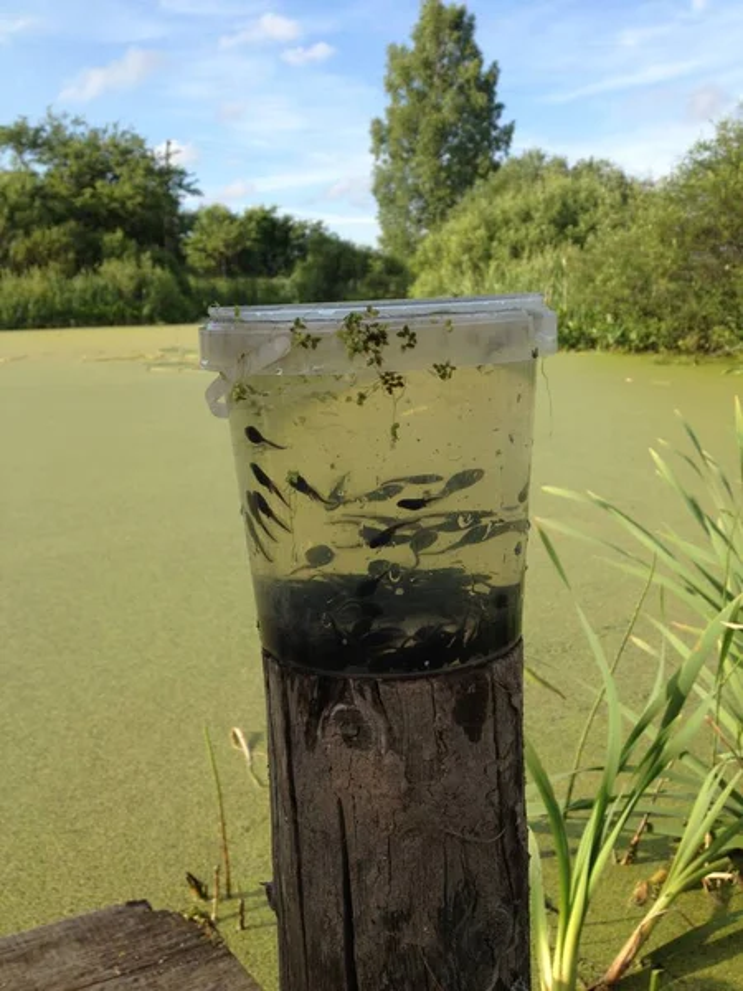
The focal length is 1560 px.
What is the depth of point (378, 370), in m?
0.55
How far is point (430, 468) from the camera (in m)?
0.56
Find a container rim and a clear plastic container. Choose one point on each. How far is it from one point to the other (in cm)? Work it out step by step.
Container rim: pixel (383, 309), depth ≈ 56.5 cm
Clear plastic container: pixel (383, 474), depth ≈ 55.4 cm
Gap across the image ≈ 6.0 cm
Depth gap = 56.5 - 55.4 = 1.1 cm
Total distance = √(gap across the image² + depth gap²) = √(6.0² + 1.1²) = 6.1 cm
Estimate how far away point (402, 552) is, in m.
0.56
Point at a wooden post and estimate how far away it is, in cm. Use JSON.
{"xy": [400, 828], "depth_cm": 59.2}
